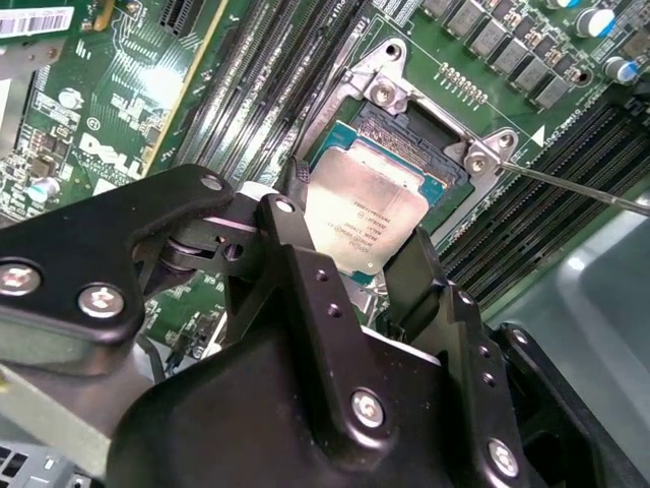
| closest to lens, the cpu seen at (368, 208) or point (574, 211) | The cpu seen at (368, 208) |
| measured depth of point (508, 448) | 71 mm |
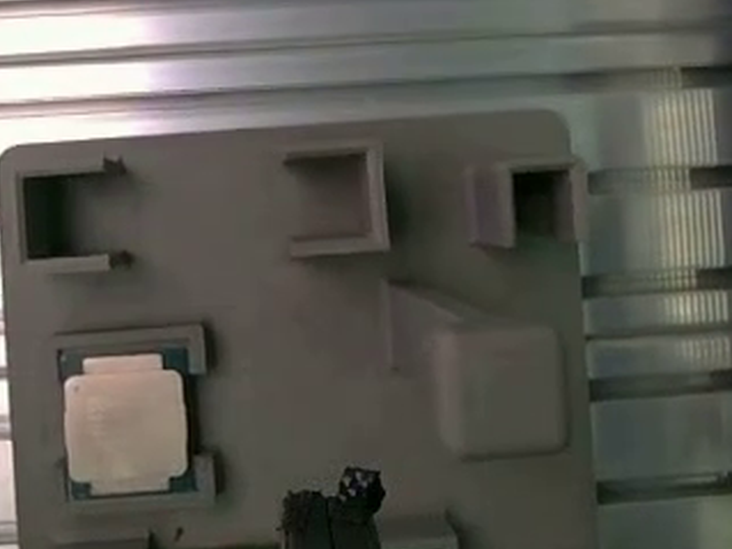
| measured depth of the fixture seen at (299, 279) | 345 mm |
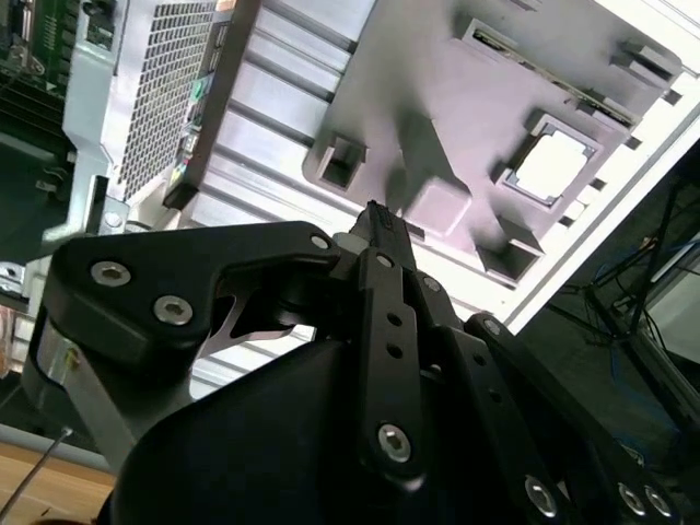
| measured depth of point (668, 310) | 1293 mm |
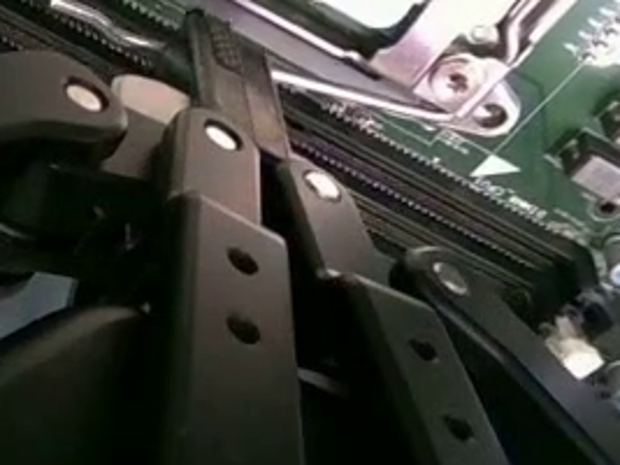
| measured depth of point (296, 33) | 161 mm |
